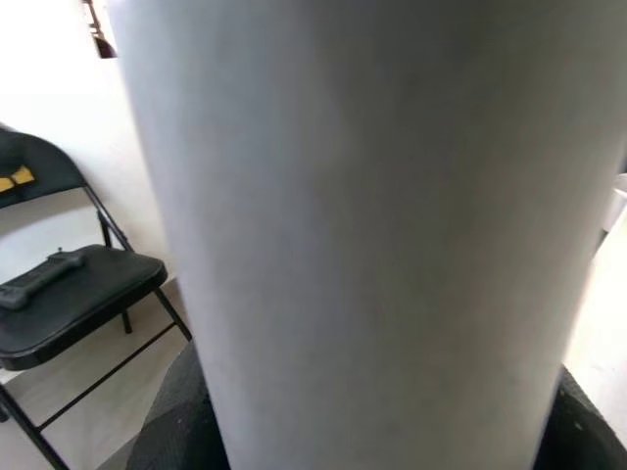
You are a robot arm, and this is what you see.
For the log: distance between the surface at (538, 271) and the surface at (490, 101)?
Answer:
0.9 inches
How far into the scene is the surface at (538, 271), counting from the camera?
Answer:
1.9 inches
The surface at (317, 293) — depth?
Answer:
2.0 inches
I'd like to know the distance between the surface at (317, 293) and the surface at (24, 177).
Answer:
42.6 inches
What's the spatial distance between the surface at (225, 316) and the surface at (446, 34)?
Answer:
1.7 inches
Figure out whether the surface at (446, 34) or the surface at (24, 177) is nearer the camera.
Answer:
the surface at (446, 34)
